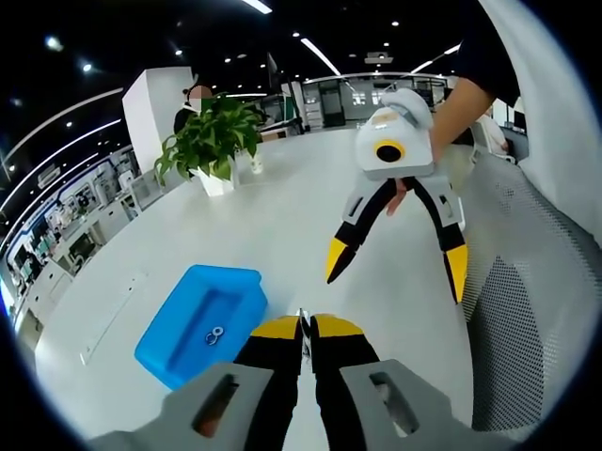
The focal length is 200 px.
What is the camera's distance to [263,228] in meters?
0.40

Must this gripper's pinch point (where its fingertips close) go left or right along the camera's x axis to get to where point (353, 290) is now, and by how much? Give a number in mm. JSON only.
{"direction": "right", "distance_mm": 58}

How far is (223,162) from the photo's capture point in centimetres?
53.6

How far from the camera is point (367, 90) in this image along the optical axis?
452.7 centimetres

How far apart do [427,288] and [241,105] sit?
68.9 centimetres

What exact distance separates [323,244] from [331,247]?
110 mm

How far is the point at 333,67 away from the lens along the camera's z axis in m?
4.23

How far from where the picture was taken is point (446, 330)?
0.15 metres

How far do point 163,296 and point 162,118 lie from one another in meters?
3.21

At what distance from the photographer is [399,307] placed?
0.20 meters

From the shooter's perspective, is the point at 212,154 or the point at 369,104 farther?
the point at 369,104

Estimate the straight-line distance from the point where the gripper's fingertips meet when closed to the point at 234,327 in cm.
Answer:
9.9

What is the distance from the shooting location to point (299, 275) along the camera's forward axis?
0.28m

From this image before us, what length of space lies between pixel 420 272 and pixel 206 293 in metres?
0.31

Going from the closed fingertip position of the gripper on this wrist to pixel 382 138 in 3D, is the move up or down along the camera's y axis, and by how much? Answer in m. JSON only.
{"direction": "up", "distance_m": 0.133}

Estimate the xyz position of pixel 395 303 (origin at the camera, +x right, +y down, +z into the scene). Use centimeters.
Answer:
(10.7, 9.1, 20.5)

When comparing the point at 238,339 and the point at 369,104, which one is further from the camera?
the point at 369,104

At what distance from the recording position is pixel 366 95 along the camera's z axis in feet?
15.15

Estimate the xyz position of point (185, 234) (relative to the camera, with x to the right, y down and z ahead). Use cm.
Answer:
(-31.4, 2.0, 45.9)

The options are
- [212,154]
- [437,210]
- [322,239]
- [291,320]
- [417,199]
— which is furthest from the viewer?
[212,154]

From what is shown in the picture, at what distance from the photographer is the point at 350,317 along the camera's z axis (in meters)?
0.21

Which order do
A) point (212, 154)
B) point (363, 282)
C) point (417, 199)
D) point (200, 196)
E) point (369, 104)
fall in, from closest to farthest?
point (363, 282)
point (417, 199)
point (212, 154)
point (200, 196)
point (369, 104)

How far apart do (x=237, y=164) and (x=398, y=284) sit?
42.01 inches

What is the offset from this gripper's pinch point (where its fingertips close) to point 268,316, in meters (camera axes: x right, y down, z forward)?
(-0.048, 0.053, 0.112)

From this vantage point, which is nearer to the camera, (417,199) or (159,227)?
(417,199)

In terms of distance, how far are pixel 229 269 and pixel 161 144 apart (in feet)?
10.29

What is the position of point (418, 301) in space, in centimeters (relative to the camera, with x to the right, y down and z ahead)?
(13.6, 8.9, 19.8)
